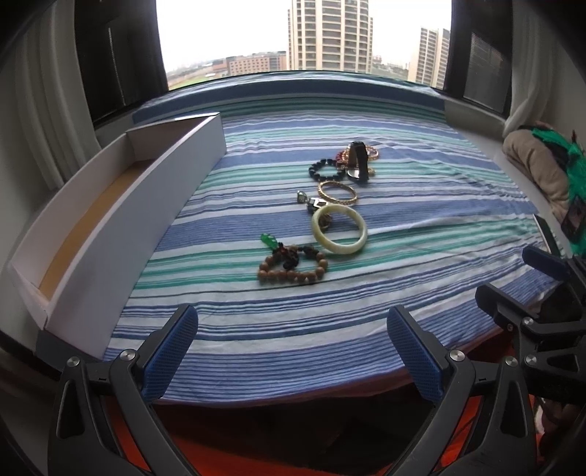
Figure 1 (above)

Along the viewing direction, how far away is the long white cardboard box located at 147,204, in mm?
The distance between the camera and the long white cardboard box located at 147,204 comes out to 262 millimeters.
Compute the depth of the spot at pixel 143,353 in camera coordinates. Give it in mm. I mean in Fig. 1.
The camera sees the spot at pixel 143,353 at a depth of 66 millimeters.
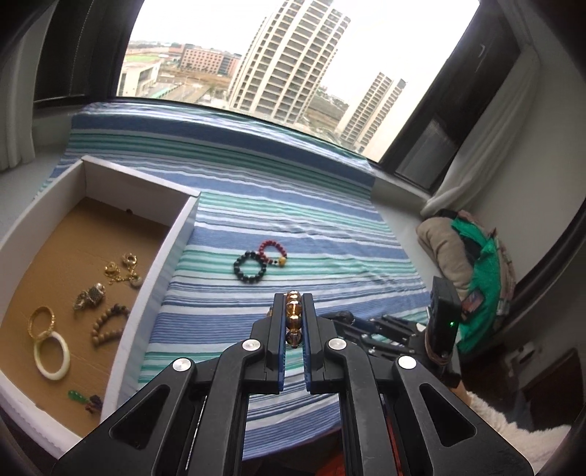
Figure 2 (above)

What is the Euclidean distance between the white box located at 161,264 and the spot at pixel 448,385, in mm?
The spot at pixel 448,385 lies at a distance from the white box located at 161,264 of about 375 millimeters.
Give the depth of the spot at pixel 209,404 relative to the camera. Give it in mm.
In camera coordinates, the spot at pixel 209,404 has a depth of 48 millimeters.
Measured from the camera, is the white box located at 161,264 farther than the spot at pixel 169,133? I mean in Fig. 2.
No
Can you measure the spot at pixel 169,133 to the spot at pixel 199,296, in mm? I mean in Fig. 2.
Straight-line distance, the spot at pixel 169,133 to the spot at pixel 199,296: 498 millimeters.
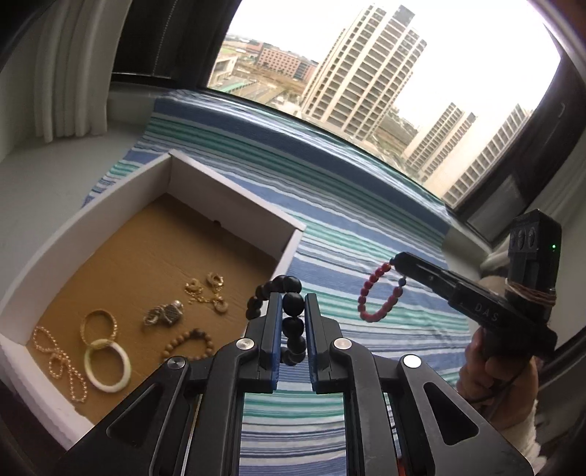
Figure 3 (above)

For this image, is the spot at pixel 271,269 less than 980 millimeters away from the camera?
Yes
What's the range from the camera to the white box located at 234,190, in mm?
Along the camera's viewing axis, the white box located at 234,190 is 385 millimeters out.
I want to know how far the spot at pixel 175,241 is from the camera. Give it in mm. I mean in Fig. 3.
The depth at the spot at pixel 175,241 is 370 millimeters.
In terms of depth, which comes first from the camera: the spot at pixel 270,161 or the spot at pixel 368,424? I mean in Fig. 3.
Comparing how far the spot at pixel 270,161 and the spot at pixel 368,424 are from the camera, the nearer is the spot at pixel 368,424.
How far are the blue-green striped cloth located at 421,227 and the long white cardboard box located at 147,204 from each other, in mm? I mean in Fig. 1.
The 3D distance between the blue-green striped cloth located at 421,227 and the long white cardboard box located at 147,204 comes to 400 millimeters.
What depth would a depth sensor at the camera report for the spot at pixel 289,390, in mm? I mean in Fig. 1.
The distance between the camera and the spot at pixel 289,390 comes out to 176 millimeters.
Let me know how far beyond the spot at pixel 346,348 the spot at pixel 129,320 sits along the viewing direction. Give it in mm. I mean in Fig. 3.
The spot at pixel 129,320 is more remote from the camera than the spot at pixel 346,348 by 180 millimeters.
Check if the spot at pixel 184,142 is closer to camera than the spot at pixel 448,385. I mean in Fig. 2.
No
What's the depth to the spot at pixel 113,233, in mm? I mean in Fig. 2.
The camera sees the spot at pixel 113,233 at a depth of 341 millimeters.
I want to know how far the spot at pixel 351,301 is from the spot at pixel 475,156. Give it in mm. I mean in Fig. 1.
The 3D distance between the spot at pixel 351,301 and the spot at pixel 475,156 comes to 670 millimeters.
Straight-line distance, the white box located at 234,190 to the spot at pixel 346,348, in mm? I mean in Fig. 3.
The distance from the white box located at 234,190 to the spot at pixel 346,348 is 358 millimeters.
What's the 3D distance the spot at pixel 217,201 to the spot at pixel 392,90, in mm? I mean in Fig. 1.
The spot at pixel 217,201 and the spot at pixel 392,90 sit about 736 millimeters from each other.
